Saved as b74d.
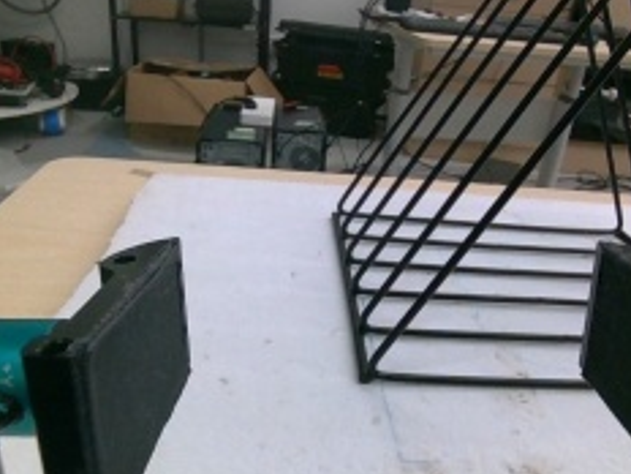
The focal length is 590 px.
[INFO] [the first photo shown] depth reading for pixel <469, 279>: 12.4 inches.
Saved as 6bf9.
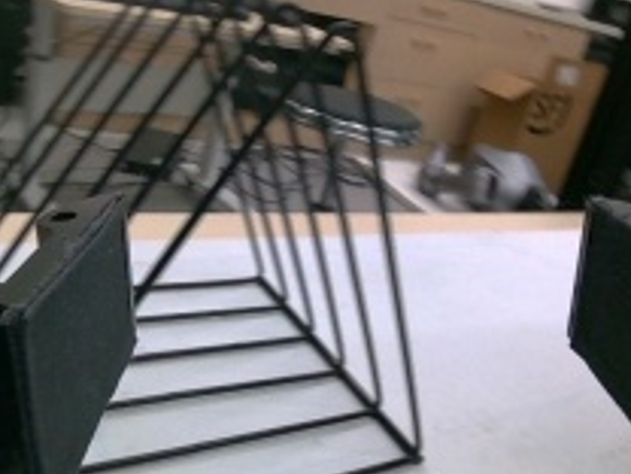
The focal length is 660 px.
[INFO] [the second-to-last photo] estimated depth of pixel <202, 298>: 11.0 inches.
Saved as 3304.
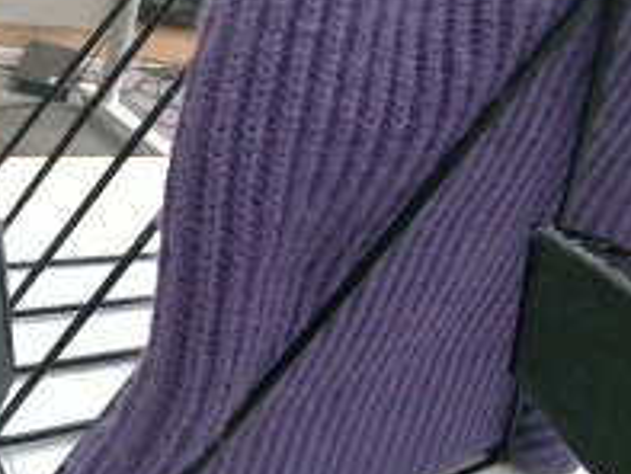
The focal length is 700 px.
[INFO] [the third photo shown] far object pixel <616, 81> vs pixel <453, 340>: Pixel <453, 340>.
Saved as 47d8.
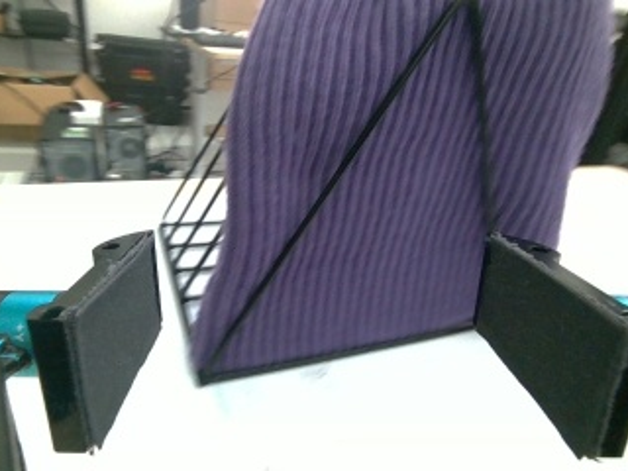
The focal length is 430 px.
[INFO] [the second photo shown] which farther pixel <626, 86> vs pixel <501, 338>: Pixel <626, 86>.
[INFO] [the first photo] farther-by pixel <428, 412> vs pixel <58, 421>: 5.9 inches.
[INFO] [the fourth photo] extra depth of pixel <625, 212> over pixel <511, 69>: 12.9 inches.
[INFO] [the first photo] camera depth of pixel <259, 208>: 15.0 inches.
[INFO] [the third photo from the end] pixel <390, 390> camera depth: 13.6 inches.
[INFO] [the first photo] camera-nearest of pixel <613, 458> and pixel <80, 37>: Pixel <613, 458>.
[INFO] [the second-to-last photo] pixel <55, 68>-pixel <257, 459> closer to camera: Pixel <257, 459>.
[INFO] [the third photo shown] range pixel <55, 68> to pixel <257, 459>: 90.1 inches.
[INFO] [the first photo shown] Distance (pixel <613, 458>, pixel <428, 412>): 2.6 inches.
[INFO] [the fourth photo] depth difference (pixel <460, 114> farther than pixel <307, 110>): 1.2 inches.
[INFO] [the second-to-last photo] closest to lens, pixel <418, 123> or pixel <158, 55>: Pixel <418, 123>.
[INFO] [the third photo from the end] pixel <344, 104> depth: 52.7 inches.
